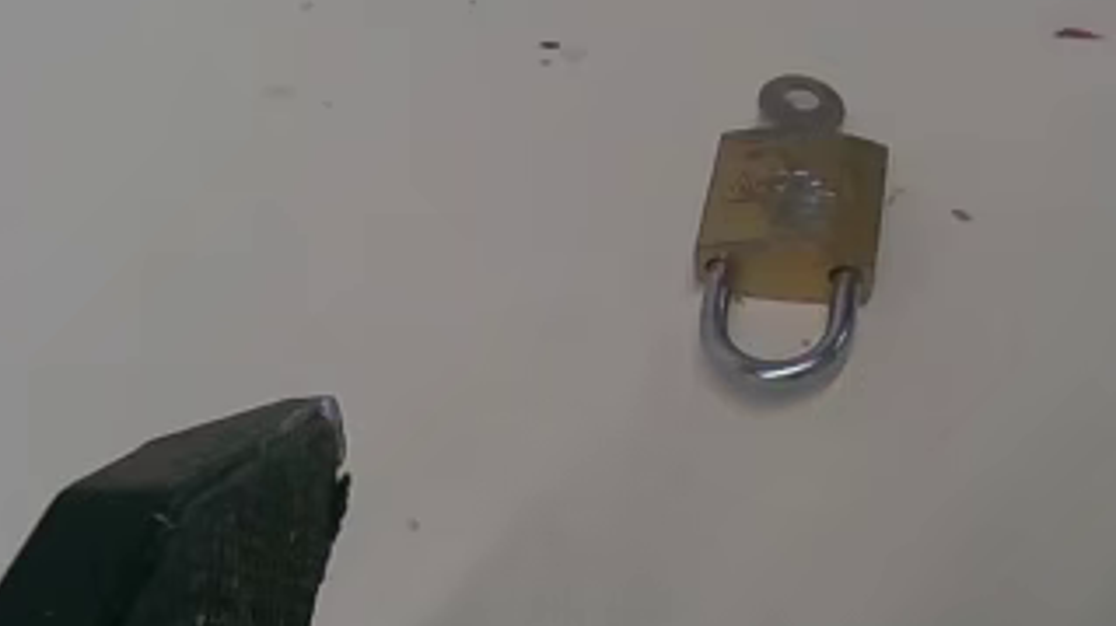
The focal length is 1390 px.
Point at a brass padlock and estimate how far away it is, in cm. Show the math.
Location: (795, 194)
Edges: (705, 215), (877, 250)
Size in pixels = √((877 - 705)² + (250 - 215)²) = 176 px
Actual size ≈ 2.3 cm
Depth = focal length · actual size / size in pixels = 1390 · 2.3 / 176 = 18.2 cm
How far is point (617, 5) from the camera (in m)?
0.222
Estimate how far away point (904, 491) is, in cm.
16.0
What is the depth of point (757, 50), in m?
0.213
